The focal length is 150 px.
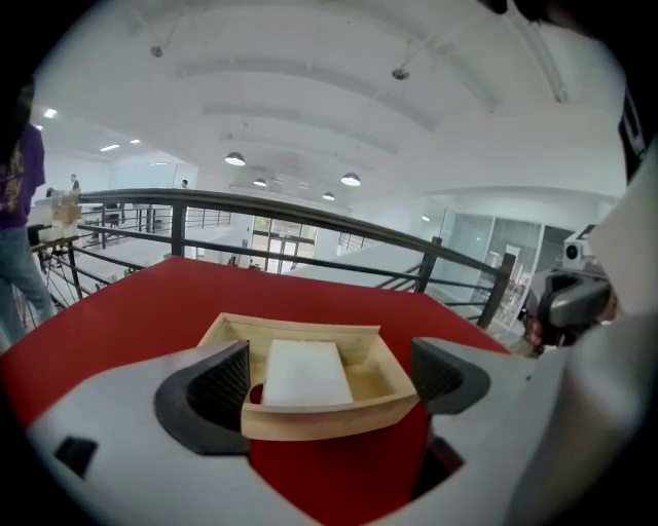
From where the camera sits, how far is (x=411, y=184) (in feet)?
10.682

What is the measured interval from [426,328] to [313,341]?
15.47 inches

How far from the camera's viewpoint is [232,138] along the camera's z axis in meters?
3.287

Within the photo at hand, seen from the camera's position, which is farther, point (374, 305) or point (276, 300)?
point (374, 305)

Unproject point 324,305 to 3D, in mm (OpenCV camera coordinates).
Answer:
(-19, 125, 451)

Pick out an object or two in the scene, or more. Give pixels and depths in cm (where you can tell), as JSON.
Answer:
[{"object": "container", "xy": [329, 417]}, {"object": "black railing", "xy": [307, 212], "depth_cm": 65.9}, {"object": "packet", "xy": [303, 371]}]

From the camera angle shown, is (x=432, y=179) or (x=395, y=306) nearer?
(x=395, y=306)

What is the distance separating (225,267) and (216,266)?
0.038 meters

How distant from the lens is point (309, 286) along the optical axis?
56.1 cm

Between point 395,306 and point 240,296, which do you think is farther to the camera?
point 395,306

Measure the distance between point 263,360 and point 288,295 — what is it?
10.94 inches

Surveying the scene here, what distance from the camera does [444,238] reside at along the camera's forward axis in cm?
378.9

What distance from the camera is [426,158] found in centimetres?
276.3

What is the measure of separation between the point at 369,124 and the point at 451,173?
6.946 ft

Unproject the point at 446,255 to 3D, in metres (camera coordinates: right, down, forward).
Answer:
(0.786, -0.059, 0.905)

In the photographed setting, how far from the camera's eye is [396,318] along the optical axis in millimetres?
443

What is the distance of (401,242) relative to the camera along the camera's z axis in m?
0.802

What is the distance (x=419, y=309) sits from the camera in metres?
0.534
